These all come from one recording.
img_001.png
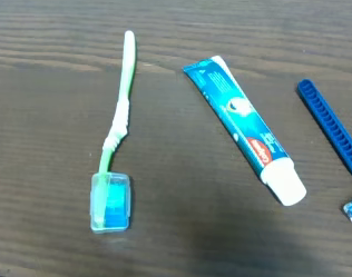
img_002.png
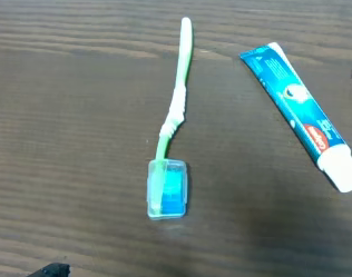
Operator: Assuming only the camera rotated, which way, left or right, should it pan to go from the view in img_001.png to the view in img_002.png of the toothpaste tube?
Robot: left
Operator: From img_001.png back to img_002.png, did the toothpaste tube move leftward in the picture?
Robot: no
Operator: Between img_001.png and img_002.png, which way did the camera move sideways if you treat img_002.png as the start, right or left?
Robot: right
